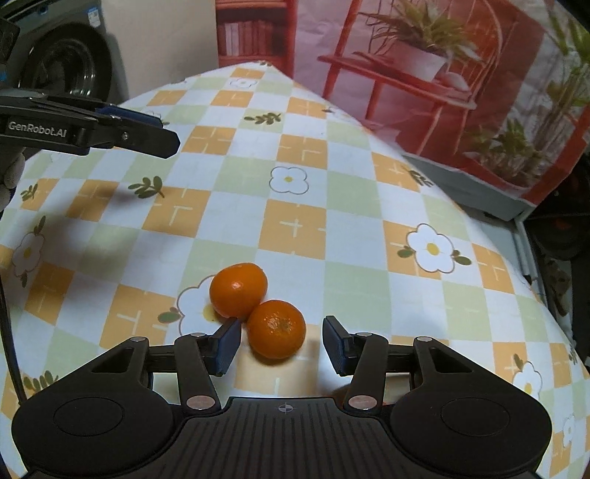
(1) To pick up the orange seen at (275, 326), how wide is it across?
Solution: Best guess: 3.7cm.
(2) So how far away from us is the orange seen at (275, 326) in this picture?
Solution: Roughly 16.3cm from the viewpoint.
